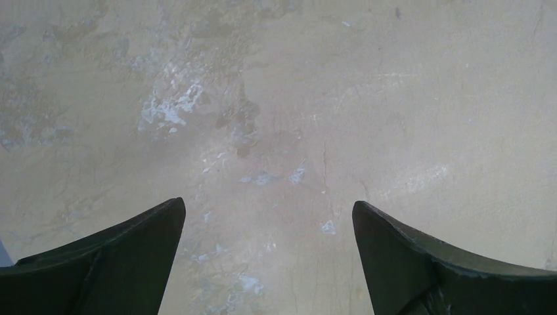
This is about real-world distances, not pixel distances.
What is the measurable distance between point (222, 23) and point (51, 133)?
0.209m

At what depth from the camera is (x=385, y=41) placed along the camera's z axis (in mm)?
287

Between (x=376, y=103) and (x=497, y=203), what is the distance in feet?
0.598

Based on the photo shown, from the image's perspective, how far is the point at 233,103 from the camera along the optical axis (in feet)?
0.954

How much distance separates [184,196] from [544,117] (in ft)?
1.305

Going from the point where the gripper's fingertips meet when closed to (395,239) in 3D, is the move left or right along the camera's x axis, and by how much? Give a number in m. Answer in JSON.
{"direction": "right", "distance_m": 0.045}

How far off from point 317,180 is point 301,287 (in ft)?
0.414

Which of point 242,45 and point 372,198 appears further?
point 372,198

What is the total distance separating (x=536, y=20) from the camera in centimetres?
28.9

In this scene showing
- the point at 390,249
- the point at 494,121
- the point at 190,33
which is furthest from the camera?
the point at 494,121

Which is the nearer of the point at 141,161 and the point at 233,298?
the point at 141,161

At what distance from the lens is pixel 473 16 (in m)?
0.286

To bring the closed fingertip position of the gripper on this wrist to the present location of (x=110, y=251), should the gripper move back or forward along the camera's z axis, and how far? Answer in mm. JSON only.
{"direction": "back", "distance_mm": 65}

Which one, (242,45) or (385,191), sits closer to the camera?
(242,45)

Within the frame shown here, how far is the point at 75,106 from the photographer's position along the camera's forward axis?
11.25 inches

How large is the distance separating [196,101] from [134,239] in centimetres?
21.4

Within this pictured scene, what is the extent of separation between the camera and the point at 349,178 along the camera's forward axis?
0.307 meters

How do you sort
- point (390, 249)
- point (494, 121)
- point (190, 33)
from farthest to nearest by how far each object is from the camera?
point (494, 121) > point (190, 33) > point (390, 249)

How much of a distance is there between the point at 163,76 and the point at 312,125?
15.9cm

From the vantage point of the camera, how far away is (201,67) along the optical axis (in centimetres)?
28.5

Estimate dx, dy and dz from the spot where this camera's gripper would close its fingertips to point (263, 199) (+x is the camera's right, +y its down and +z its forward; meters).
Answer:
(-0.013, 0.020, 0.159)

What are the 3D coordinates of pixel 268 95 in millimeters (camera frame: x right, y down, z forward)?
(-14, -65, 291)

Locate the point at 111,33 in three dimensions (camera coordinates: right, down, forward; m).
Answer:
(-0.169, -0.124, 0.277)

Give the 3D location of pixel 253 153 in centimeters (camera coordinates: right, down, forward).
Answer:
(-3.1, -0.5, 29.9)

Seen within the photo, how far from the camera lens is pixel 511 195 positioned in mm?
316

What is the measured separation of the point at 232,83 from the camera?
0.288 meters

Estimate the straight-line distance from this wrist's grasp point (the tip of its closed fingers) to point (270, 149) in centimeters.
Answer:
15.5
